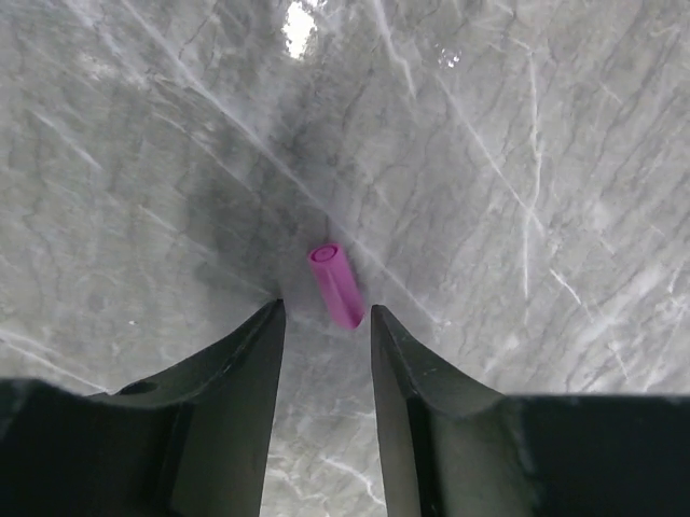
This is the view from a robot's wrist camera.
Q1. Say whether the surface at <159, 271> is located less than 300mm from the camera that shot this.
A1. yes

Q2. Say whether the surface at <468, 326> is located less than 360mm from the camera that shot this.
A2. yes

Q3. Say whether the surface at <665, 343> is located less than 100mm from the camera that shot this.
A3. no

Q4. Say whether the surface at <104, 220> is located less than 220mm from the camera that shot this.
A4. yes

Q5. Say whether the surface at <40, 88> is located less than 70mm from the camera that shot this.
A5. no

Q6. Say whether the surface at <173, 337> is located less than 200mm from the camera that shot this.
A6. yes

